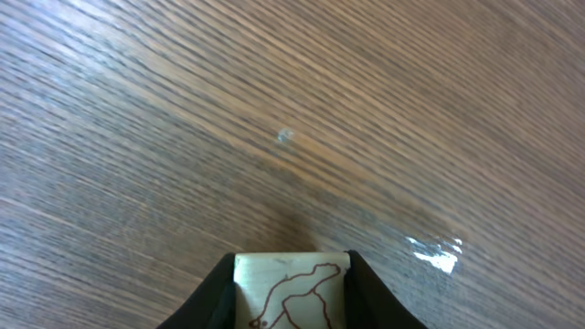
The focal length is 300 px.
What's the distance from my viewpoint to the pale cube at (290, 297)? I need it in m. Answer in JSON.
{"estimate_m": 0.077}
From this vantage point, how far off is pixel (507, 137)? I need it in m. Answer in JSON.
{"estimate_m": 0.128}
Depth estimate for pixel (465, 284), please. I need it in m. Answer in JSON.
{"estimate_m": 0.124}
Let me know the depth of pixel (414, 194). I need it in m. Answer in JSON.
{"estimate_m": 0.118}
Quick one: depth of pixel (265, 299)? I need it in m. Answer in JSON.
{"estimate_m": 0.076}
